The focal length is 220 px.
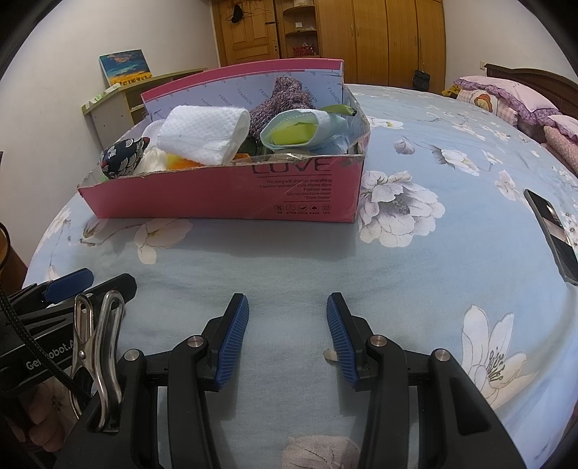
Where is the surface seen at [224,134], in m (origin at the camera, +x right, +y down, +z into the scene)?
(-0.046, -0.077, 0.140)

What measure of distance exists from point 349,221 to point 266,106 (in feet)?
0.41

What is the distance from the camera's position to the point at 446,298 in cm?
10.1

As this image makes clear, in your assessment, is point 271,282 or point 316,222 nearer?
point 271,282

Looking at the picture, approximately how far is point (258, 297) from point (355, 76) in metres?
2.88

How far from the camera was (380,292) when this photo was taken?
112mm

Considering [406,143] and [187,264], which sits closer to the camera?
[187,264]

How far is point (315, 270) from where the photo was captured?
0.13m

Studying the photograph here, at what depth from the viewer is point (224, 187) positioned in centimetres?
13.4

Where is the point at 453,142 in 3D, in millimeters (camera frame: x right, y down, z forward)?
(261, -159, 255)

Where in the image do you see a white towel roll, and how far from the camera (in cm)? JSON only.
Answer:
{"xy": [202, 133], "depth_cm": 14.3}

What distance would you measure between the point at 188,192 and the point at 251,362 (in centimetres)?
11.5

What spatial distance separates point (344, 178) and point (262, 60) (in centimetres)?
340.3

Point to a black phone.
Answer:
[553, 231]

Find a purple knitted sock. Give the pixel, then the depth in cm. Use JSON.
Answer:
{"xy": [281, 97], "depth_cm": 15.3}

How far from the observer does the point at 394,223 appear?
141 mm

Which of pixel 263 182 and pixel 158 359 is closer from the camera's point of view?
pixel 158 359

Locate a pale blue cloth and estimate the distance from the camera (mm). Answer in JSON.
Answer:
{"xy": [306, 132], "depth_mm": 121}

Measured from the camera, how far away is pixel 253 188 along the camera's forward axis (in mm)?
133

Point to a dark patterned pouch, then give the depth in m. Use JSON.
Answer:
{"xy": [123, 157], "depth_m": 0.131}

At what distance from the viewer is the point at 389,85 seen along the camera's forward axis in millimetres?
1997

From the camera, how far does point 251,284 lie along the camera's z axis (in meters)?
0.12

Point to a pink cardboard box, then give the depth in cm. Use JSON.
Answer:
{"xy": [223, 194], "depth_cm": 13.9}
